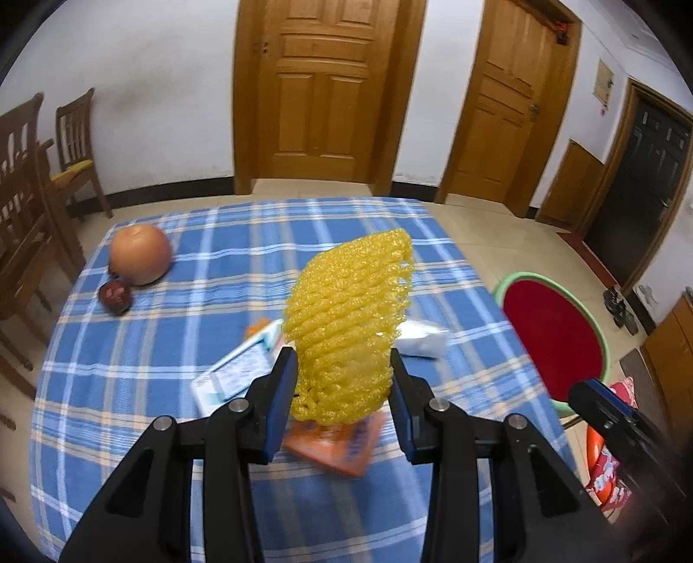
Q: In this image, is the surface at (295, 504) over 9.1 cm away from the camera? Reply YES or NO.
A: YES
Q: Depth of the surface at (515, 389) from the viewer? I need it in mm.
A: 207
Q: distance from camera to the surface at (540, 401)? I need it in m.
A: 0.197
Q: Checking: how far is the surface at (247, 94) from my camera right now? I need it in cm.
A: 114.1
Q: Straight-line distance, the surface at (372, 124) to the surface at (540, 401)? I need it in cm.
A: 175.6
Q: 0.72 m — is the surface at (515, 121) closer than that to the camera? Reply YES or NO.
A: NO
